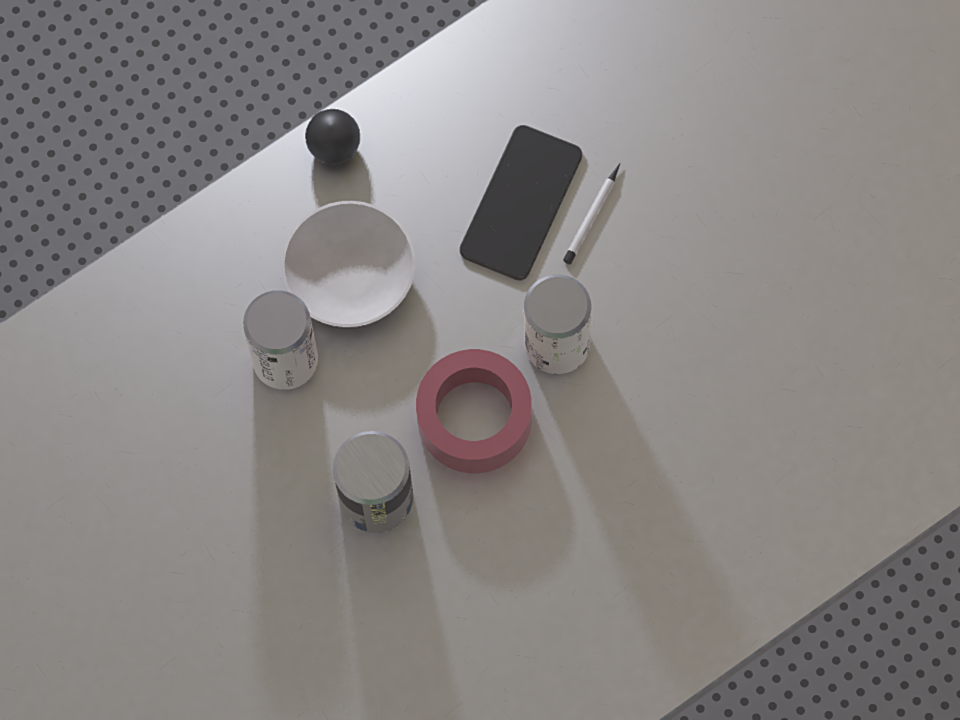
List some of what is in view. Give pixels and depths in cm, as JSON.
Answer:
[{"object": "can", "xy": [557, 324], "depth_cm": 345.0}]

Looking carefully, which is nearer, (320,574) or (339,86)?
(320,574)

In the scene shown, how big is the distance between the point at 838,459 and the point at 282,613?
57.2 centimetres

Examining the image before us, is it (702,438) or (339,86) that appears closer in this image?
(702,438)

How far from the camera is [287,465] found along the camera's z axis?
11.607 feet

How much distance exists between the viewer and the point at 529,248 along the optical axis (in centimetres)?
359.6

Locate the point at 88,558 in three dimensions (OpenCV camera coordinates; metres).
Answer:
(-0.387, 0.196, 3.512)

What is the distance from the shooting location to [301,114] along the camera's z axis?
15.132 feet

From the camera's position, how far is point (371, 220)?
359.4 cm

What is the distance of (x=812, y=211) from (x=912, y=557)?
91.6cm

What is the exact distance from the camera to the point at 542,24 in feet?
12.077

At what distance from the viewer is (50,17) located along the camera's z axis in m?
4.662

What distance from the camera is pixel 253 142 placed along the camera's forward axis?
15.096 ft

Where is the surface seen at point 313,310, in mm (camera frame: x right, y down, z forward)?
(-167, -50, 3565)

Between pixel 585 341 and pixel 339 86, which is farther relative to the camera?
pixel 339 86

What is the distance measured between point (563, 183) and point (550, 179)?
0.55 inches

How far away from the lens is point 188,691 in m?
3.468

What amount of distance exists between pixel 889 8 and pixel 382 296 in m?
0.611
